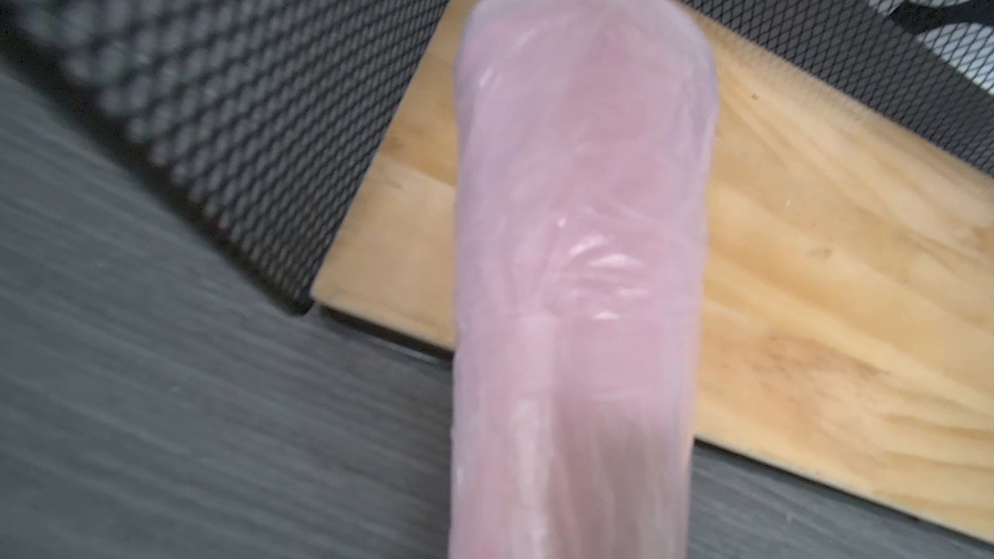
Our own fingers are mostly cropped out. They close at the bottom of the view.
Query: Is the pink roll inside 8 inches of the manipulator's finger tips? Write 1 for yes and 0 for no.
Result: 1
